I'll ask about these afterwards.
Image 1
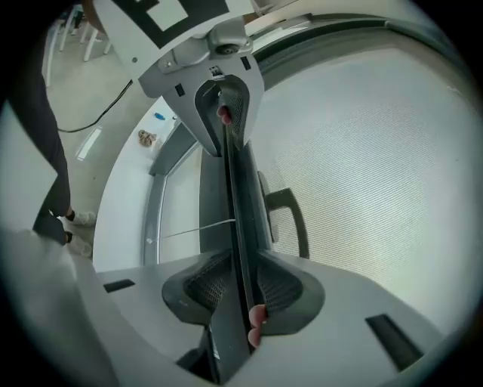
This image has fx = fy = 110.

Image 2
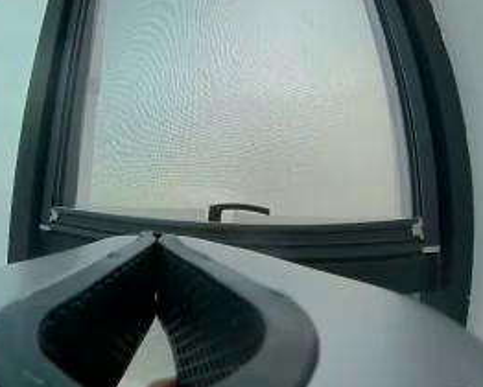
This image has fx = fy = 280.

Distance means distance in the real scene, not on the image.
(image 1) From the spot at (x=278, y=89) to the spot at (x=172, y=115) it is 42.0 in.
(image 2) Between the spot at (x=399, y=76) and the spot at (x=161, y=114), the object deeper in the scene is the spot at (x=161, y=114).
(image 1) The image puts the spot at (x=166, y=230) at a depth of 21.6 in.
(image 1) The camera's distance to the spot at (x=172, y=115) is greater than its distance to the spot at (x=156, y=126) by 5.0 in.
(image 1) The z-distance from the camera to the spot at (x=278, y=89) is 11.4 in.
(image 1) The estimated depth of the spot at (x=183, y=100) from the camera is 3.3 in.
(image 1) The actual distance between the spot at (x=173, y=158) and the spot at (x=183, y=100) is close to 24.9 in.
